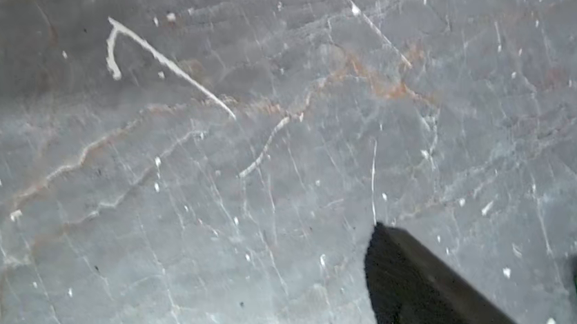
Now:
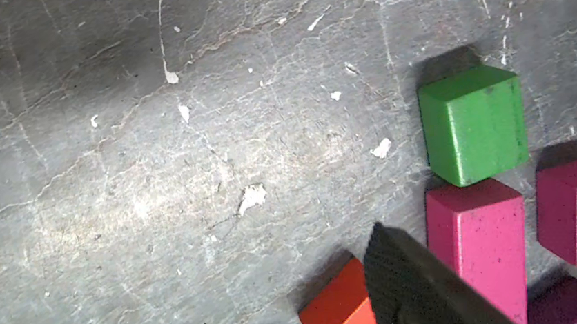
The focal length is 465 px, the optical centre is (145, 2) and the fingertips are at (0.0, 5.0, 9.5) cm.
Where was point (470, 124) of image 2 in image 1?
out of view
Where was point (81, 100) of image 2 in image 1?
[314, 240]
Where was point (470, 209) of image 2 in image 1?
out of view
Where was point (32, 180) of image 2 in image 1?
[275, 301]
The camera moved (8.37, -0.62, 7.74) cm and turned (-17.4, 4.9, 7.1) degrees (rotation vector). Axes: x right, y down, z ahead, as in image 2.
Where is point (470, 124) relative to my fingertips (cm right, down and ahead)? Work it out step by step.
In image 1: out of view, so can't triangulate
Estimated depth ≈ 15.9 cm
Right of the camera ≈ 11.2 cm
Down from the camera ≈ 3.9 cm
Offset = (right, down, depth) − fingertips = (11.2, 3.9, 15.9) − (0.0, 5.0, 9.5) = (11.2, -1.1, 6.4) cm
Between the fingers? no
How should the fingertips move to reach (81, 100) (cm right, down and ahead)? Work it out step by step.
In image 1: (314, 240)
Lens distortion: small
Without the rotation = (314, 240) rotated by (17.4, -4.9, -7.1) degrees = (274, 61)
Shift in x = 274 − 81 = 193 px
Pixels from centre = 274 − 145 = 129 px
Depth = (focal length × move right − pixels from centre × move ahead) ÷ shift = (465 × 8.37 − 129 × 7.74) ÷ 193 = (3892.05 − 998.46) ÷ 193 = 2893.59 ÷ 193 = 15.0 cm
Right of the camera ≈ -2.1 cm
Down from the camera ≈ 3.0 cm
Offset = (right, down, depth) − fingertips = (-2.1, 3.0, 15.0) − (0.0, 5.0, 9.5) = (-2.1, -2.0, 5.5) cm
Between the fingers? no
